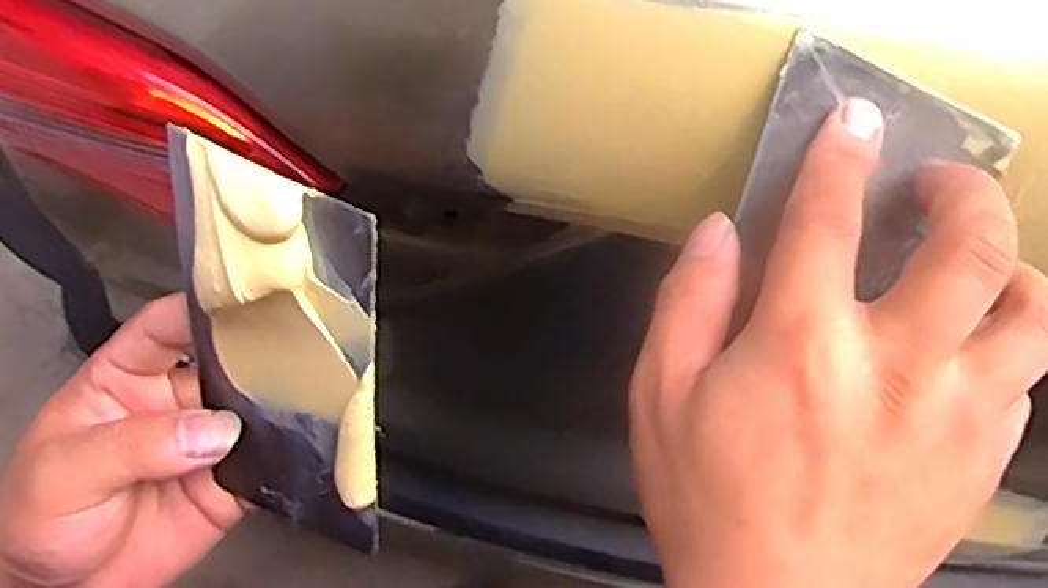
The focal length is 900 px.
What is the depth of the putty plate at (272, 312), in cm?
28.6
